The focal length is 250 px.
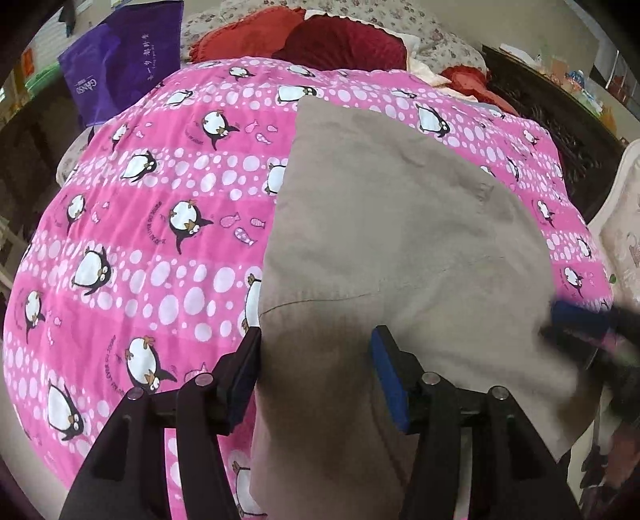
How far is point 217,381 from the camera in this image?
72 mm

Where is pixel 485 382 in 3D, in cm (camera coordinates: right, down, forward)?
(9.6, 6.7, 10.8)

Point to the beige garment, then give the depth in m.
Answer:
(391, 240), 0.136 m

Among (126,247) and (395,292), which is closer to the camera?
(395,292)

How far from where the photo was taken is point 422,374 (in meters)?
0.077

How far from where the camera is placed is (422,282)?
129 millimetres

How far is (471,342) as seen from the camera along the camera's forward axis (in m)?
0.119

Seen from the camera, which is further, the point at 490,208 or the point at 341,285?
the point at 490,208

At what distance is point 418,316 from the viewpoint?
121 mm

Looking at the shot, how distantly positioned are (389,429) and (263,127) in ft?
1.038

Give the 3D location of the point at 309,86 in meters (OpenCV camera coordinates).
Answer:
(-0.014, -0.242, 0.263)

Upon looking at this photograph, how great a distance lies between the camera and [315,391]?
10.0cm

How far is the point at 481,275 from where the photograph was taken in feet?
0.456

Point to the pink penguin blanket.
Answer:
(160, 260)

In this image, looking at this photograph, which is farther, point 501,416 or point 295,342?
point 295,342

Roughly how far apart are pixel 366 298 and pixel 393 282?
18 mm

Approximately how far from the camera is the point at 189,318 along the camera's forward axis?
0.164 meters

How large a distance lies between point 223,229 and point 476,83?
0.993 m

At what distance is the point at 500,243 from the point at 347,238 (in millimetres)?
124
